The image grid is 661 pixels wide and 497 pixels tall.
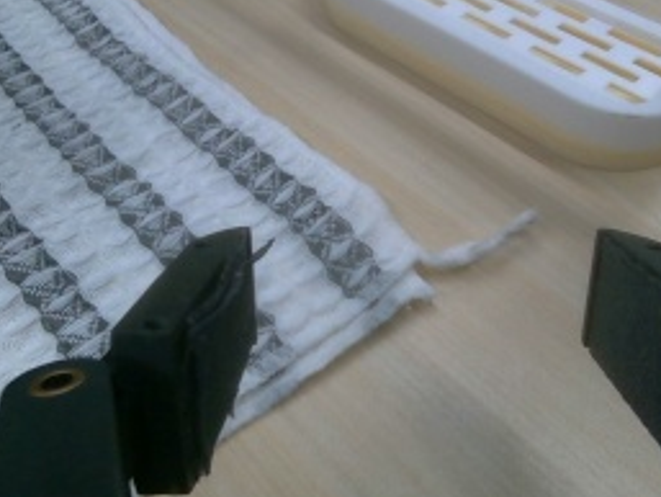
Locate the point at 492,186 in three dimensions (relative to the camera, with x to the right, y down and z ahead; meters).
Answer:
(0.053, -0.020, 0.179)

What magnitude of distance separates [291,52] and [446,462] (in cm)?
16.6

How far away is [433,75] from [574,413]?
128 millimetres

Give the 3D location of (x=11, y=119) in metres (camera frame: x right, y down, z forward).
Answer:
(-0.122, -0.050, 0.221)

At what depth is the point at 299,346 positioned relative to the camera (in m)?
0.156

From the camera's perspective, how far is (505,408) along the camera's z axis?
0.461 ft

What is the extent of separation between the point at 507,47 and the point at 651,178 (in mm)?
64

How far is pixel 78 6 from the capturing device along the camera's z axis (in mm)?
258

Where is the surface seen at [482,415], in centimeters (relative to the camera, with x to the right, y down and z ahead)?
(3.8, 4.2, 14.1)

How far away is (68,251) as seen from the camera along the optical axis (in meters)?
0.183

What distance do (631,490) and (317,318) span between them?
8.9 centimetres

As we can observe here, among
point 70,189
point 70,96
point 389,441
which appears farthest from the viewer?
point 70,96

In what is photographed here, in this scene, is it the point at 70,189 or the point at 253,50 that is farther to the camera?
the point at 253,50

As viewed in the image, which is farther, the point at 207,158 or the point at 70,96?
the point at 70,96

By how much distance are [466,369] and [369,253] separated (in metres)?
0.044

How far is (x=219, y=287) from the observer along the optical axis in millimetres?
83

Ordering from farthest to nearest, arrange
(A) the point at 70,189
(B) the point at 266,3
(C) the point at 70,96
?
(B) the point at 266,3, (C) the point at 70,96, (A) the point at 70,189

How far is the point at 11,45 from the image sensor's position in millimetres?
248

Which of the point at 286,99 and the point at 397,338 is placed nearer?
the point at 397,338

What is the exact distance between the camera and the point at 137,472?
2.82 inches

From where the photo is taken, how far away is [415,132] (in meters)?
0.196

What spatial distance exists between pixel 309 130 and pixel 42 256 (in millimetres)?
97

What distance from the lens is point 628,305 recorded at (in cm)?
8.6
